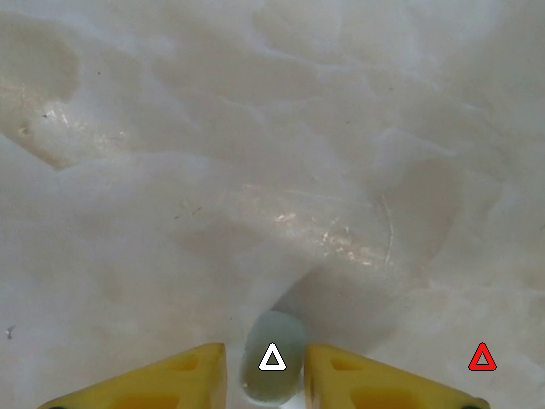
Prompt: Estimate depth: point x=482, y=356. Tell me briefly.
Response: The distance between the lens and point x=482, y=356 is 11.8 cm.

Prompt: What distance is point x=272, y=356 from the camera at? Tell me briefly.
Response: Point x=272, y=356 has a depth from the camera of 10.0 cm.

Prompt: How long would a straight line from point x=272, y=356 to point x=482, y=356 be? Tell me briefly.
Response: As the crow flies, point x=272, y=356 to point x=482, y=356 is 6.2 cm.

